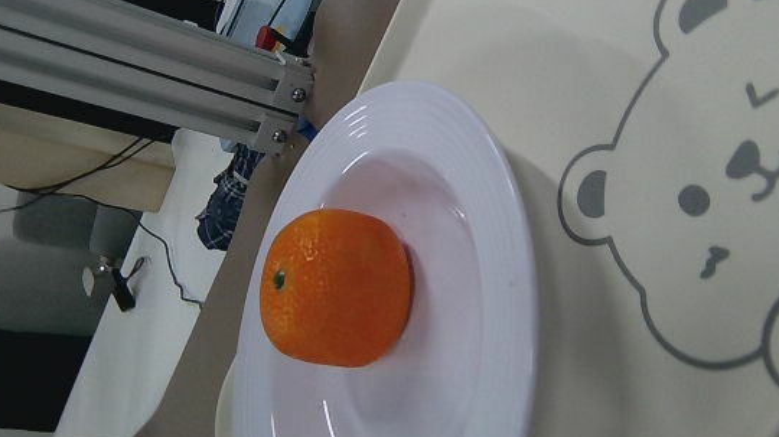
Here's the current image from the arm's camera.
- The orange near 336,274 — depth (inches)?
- 10.3 inches
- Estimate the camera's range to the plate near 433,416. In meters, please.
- 0.252 meters
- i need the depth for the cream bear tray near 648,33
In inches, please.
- 9.1 inches
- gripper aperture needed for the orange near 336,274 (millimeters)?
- 62 millimeters
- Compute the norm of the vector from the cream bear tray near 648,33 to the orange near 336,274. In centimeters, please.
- 14.6 centimeters
